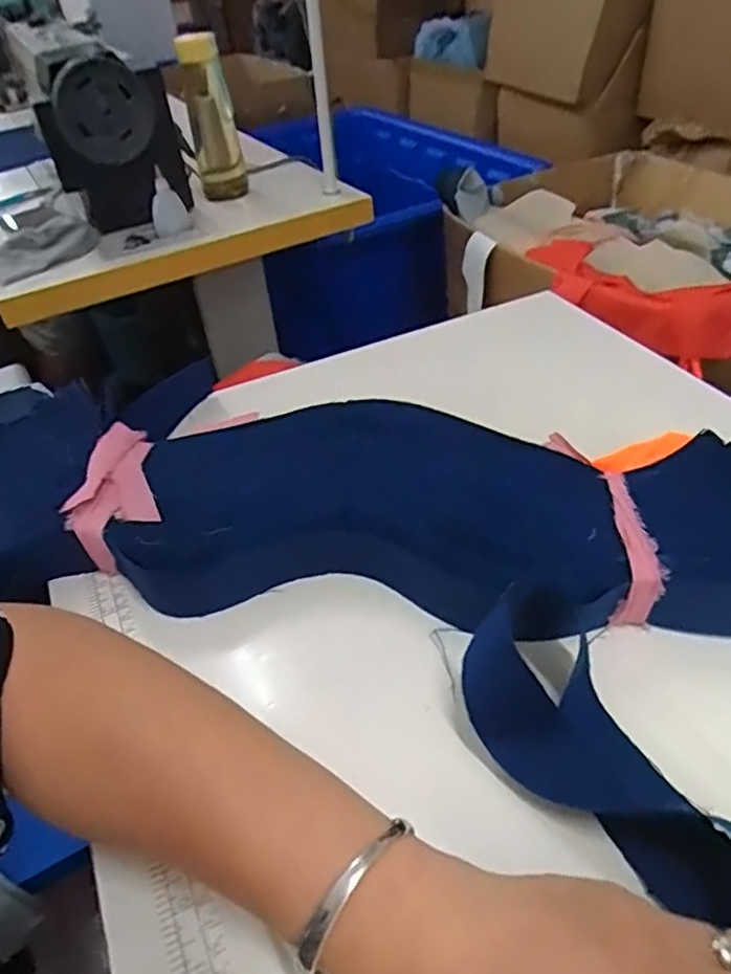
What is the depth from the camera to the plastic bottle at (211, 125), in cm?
94.9
